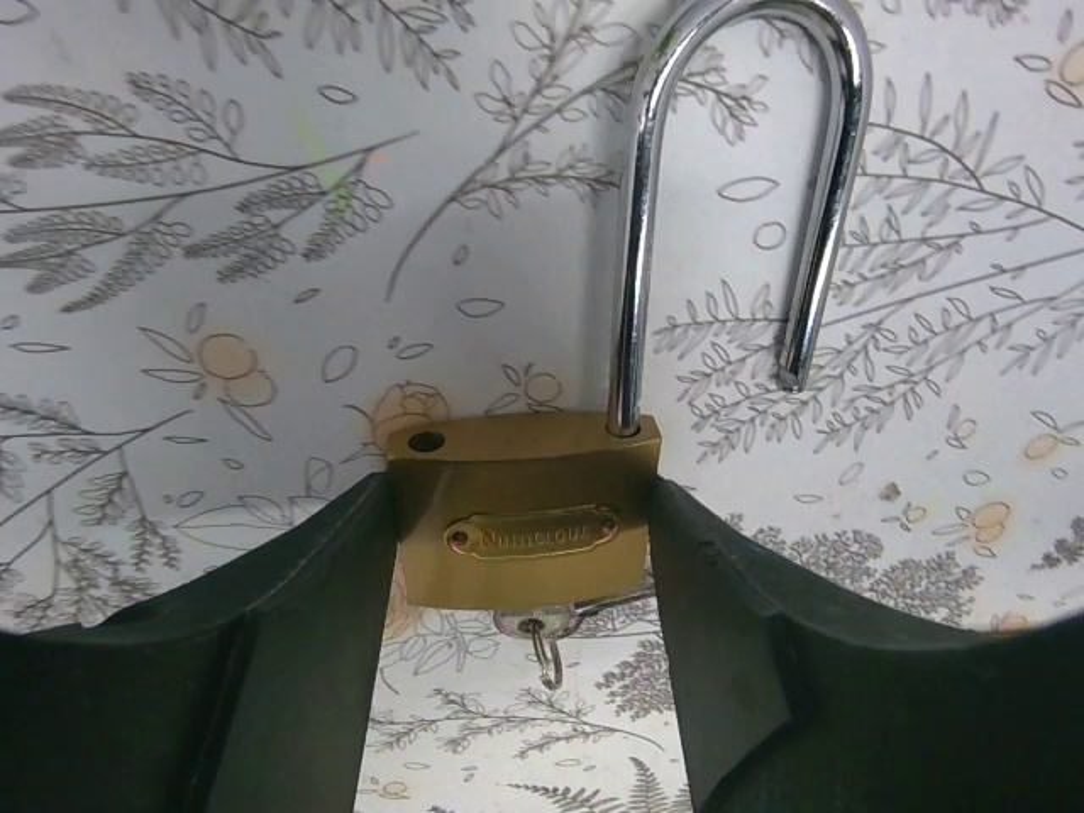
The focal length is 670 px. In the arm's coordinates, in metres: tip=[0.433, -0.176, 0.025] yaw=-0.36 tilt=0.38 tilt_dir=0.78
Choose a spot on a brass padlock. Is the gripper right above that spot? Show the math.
Brass padlock: at (520, 508)
Going straight down, the gripper lands at: (522, 492)
Error right in the image ~ -0.002 m
Error up in the image ~ 0.005 m, after correcting for the viewing angle (in raw pixels, the point is below the landing spot)
Image right, in the arm's axes = (cos(yaw), sin(yaw)) = (cos(-0.36), sin(-0.36)) = (0.936, -0.352)
Image up, in the arm's axes = (-sin(yaw), cos(yaw)) = (0.352, 0.936)
Move = error right * image right + error up * image up = -0.002 * (0.936, -0.352) + 0.005 * (0.352, 0.936) = (0.000, 0.005) m
Goal = tip + move = (0.433, -0.176) + (0.000, 0.005) = (0.433, -0.171) m
Length of the move = sqrt(0.000**2 + 0.005**2) = 0.005 m
Lined up (within 0.02 m)? 0.005 < 0.02, so yes
